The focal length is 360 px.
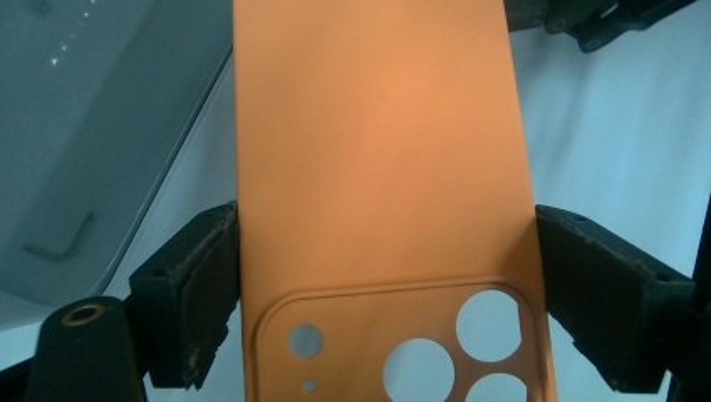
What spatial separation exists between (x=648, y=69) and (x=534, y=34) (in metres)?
0.060

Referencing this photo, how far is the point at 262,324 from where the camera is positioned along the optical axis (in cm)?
8.0

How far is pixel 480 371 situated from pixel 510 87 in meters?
0.068

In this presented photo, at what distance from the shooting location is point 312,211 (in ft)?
0.284

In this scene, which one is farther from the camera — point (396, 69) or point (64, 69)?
point (64, 69)

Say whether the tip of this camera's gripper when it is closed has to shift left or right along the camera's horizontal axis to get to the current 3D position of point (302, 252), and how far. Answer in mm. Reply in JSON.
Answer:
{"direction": "left", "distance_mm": 23}

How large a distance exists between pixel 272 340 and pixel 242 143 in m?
0.047

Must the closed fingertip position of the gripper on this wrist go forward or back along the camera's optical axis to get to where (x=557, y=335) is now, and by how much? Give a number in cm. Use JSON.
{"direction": "forward", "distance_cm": 4.0}

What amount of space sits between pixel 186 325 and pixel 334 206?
40 millimetres

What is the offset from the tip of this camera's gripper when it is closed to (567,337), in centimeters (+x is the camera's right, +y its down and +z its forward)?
(8.0, 5.2, 4.0)

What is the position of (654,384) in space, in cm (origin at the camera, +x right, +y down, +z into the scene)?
(5.1, 3.1, 6.1)

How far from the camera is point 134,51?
158 millimetres

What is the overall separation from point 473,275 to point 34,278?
0.161 m

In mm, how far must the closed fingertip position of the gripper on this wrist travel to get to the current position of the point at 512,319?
81

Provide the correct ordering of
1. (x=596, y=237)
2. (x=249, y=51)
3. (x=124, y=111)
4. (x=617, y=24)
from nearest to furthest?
(x=596, y=237)
(x=249, y=51)
(x=617, y=24)
(x=124, y=111)

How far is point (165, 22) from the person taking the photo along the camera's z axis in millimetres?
161

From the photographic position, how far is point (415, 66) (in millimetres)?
91

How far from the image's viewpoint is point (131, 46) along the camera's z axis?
158mm

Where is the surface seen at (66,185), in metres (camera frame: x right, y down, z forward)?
(-0.116, -0.006, 0.146)

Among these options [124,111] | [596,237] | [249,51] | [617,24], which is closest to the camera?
[596,237]

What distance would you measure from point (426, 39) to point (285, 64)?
1.43 inches

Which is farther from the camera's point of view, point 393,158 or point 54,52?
point 54,52

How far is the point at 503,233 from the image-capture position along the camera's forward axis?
0.085m

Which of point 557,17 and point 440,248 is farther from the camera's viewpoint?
point 557,17

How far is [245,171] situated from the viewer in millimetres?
89

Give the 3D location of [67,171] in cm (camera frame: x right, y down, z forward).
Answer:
(-11.7, -1.2, 14.7)

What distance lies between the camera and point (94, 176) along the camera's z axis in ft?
0.482
